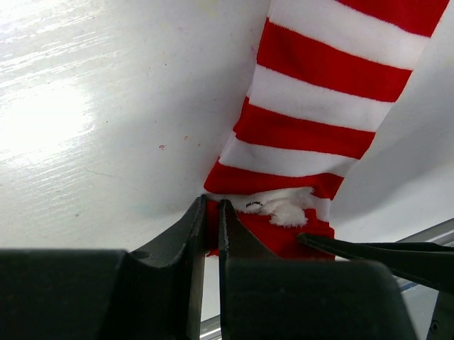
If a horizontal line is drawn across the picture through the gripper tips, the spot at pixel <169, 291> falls below it.
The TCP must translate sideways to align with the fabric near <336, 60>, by 56 millimeters right.
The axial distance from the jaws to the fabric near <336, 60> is 39 millimeters.
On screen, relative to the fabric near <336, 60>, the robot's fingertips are lower.
